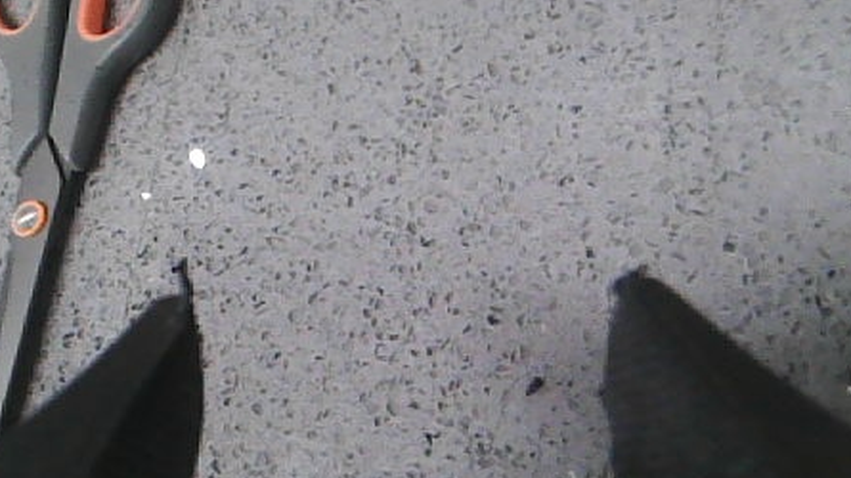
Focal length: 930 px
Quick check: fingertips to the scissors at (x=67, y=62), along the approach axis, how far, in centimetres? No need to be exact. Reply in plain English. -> Along where the gripper points, the separation between its tips and the scissors at (x=67, y=62) is 17 cm.
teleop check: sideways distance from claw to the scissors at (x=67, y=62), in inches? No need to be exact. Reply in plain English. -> Measured sideways from the fingers, the position of the scissors at (x=67, y=62) is 4 in left.
